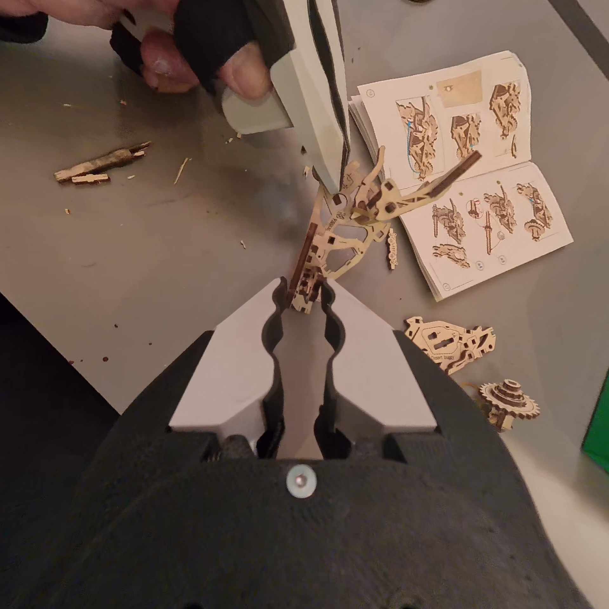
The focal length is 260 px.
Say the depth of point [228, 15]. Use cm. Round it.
approximately 10 centimeters
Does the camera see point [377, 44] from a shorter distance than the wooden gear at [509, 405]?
no
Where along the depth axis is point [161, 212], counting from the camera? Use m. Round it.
approximately 0.16 meters
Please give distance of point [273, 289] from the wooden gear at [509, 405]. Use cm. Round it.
approximately 18 centimeters
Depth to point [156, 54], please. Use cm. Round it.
approximately 14 centimeters
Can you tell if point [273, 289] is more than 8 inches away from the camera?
no
